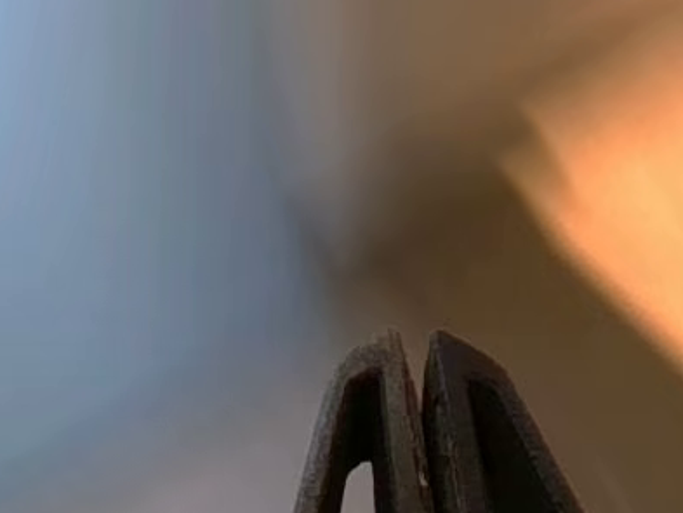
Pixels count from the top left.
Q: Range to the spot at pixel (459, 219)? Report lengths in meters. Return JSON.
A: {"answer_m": 1.482}
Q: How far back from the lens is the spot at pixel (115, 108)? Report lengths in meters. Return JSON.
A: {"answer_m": 0.961}
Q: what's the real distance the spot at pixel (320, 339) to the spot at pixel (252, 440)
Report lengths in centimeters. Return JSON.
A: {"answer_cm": 15.2}
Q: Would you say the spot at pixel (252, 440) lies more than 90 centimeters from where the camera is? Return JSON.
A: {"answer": true}
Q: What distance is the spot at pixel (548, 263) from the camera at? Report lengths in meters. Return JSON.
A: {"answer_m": 1.434}
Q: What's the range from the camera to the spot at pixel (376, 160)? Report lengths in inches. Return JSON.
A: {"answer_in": 53.1}
